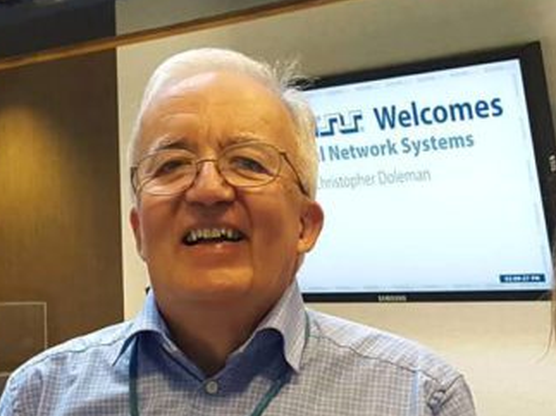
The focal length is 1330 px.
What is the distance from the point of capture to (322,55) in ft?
16.1

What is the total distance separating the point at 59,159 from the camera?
5.90m

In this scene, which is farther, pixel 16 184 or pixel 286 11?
pixel 16 184

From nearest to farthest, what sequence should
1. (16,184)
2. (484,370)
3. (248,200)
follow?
1. (248,200)
2. (484,370)
3. (16,184)

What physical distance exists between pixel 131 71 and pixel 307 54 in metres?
0.94

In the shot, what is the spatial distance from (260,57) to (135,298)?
121cm

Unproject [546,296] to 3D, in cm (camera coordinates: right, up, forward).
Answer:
(85, -28, 431)

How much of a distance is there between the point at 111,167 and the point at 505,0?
1980 mm

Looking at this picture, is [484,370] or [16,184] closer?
[484,370]

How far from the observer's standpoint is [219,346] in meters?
1.63

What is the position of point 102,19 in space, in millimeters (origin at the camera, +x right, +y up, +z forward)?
(-674, 721, 5082)

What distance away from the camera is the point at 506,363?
4.47 m

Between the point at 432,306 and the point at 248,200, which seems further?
the point at 432,306

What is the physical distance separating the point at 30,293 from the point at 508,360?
8.13ft

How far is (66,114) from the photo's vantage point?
5861 mm

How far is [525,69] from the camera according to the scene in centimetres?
425

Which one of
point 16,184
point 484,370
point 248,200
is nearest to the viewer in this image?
point 248,200

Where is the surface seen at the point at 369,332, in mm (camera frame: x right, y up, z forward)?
(112, -155, 1654)

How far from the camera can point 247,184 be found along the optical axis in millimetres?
1574

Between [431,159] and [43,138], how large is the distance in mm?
2139

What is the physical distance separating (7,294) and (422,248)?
2.39 meters

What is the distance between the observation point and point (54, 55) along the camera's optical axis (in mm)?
5839

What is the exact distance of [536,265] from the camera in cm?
430
